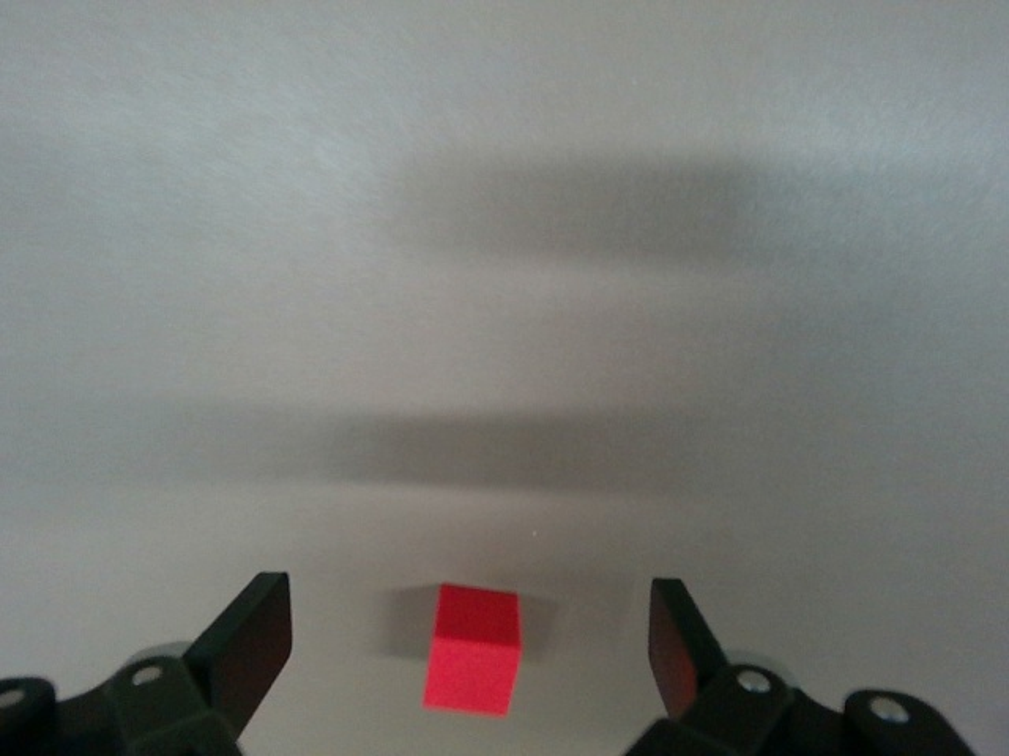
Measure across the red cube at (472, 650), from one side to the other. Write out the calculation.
Real span ≈ 3.4 cm
Edges: (432, 645), (520, 657)
Span in the image = √((520 − 432)² + (657 − 645)²) = 89 px
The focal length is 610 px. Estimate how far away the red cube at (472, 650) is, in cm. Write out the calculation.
Distance = focal length × real span / span in the image = 610 × 3.4 / 89 = 23.3 cm
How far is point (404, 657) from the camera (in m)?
0.27
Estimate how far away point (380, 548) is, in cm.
25.5
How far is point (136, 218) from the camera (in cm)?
20.8
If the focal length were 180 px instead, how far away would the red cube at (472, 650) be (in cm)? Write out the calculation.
Distance = focal length × real span / span in the image = 180 × 3.4 / 89 = 6.9 cm
